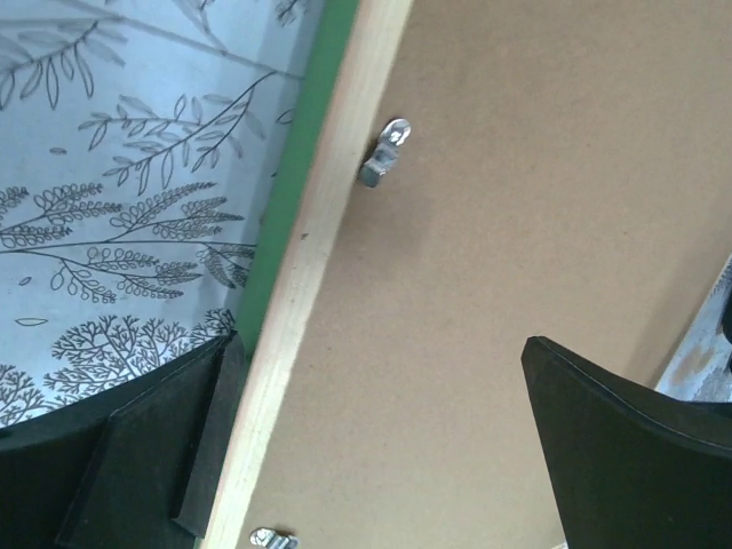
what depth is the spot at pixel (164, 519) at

About 0.099 metres from the camera.

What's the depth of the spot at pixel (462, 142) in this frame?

Roughly 0.172 metres from the viewpoint.

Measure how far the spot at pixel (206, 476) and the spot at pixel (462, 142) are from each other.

It comes to 0.131 metres.

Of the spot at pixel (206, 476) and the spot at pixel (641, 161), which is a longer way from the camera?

The spot at pixel (641, 161) is the more distant one.

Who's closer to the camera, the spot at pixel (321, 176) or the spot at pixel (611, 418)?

Going with the spot at pixel (611, 418).

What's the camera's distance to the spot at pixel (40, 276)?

Approximately 0.130 metres.

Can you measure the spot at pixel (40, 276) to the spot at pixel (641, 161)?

roughly 0.250 metres

